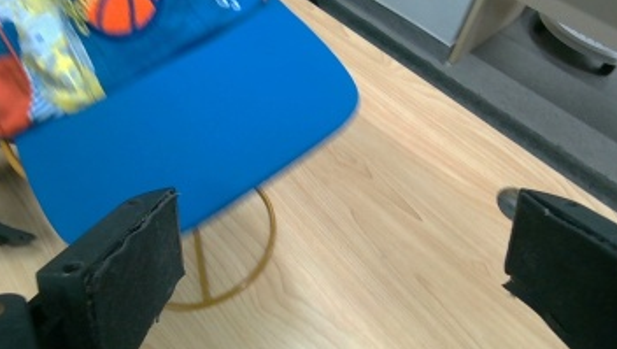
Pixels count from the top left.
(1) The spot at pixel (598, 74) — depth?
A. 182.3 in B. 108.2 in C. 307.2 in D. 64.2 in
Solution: D
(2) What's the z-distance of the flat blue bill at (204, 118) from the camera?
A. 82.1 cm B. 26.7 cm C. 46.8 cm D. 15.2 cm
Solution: D
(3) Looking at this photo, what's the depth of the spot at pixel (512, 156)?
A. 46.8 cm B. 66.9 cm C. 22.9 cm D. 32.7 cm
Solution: A
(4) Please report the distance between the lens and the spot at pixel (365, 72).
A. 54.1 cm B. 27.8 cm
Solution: A
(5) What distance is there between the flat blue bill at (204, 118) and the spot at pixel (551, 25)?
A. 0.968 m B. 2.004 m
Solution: B
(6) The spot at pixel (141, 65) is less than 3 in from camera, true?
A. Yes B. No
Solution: B
